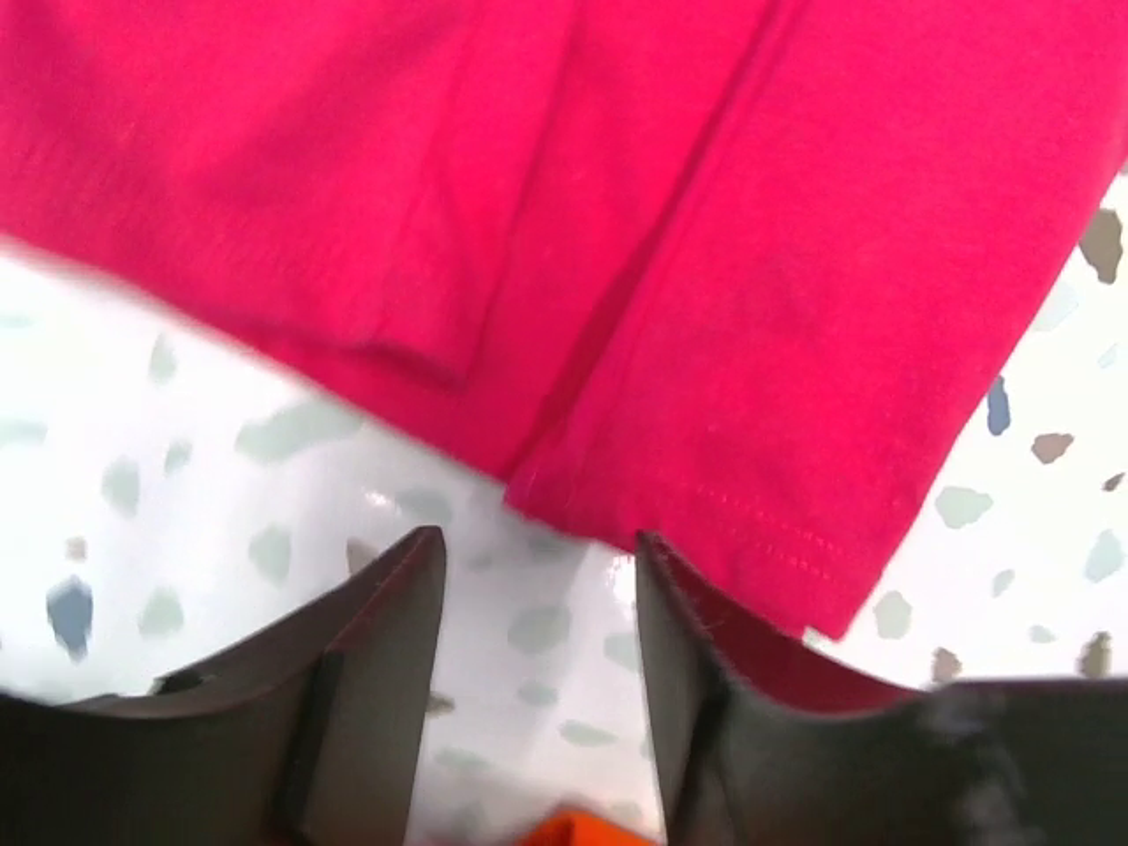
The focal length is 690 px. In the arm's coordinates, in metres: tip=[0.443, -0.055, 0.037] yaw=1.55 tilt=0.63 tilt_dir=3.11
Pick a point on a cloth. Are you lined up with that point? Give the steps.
Cloth: pixel (582, 238)
Where the gripper would land if lowered straight down: (539, 516)
Gap right in the picture ≈ 0.010 m
Gap up in the picture ≈ 0.064 m
Picture right, in the arm's axes = (cos(yaw), sin(yaw)) = (cos(1.55), sin(1.55)) = (0.021, 1.000)
Picture up, in the arm's axes = (-sin(yaw), cos(yaw)) = (-1.000, 0.021)
Move = gap right * picture right + gap up * picture up = 0.010 * (0.021, 1.000) + 0.064 * (-1.000, 0.021) = (-0.064, 0.011) m
Target = tip + move = (0.443, -0.055) + (-0.064, 0.011) = (0.379, -0.044) m
Distance to move = sqrt((-0.064)^2 + 0.011^2) = 0.065 m
Lined up (within 0.02 m)? 0.065 >= 0.02, so no
